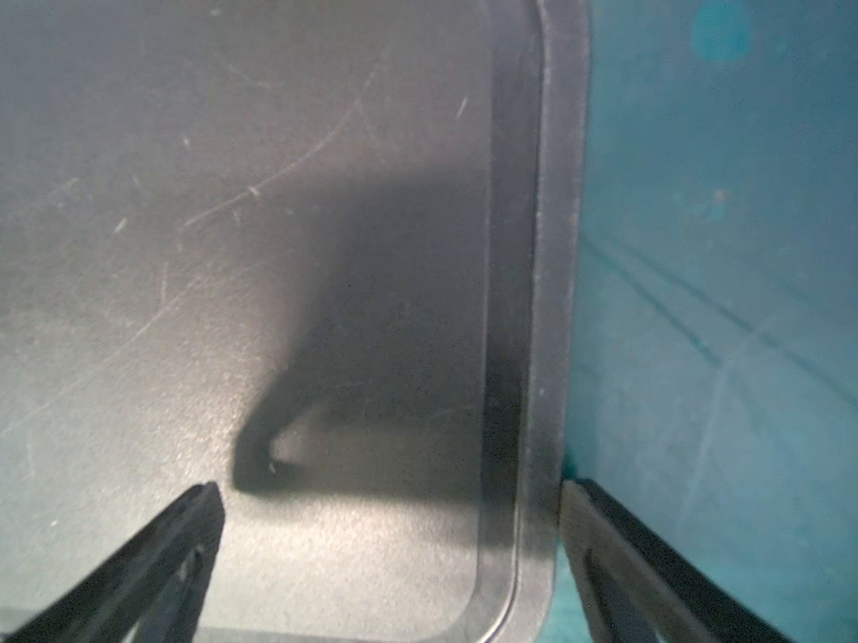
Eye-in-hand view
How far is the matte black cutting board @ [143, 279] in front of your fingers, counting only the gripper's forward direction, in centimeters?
2.6 centimeters.
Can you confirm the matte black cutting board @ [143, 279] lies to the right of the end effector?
Nope.
